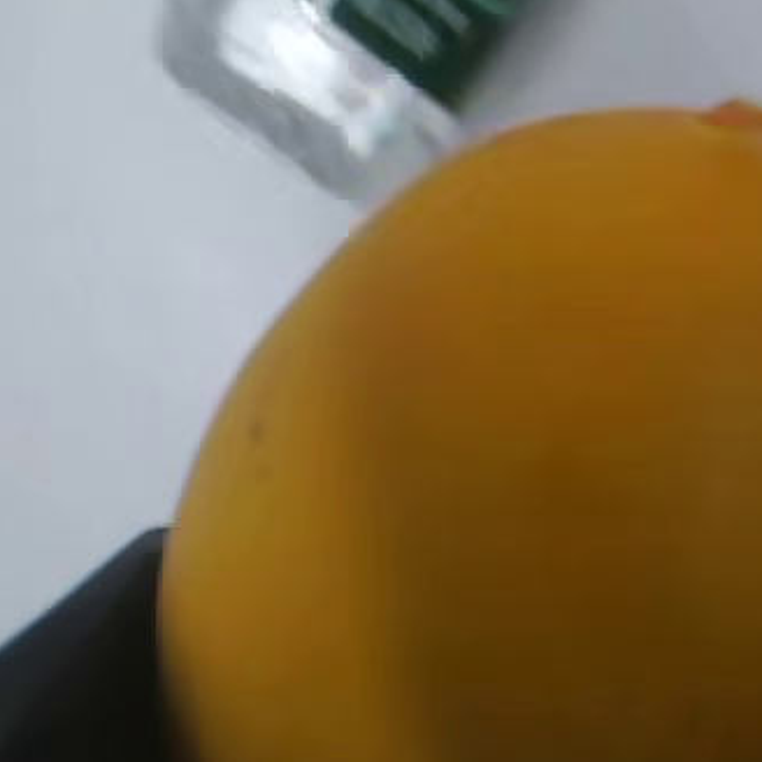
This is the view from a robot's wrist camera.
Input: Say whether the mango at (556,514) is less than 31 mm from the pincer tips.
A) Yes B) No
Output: B
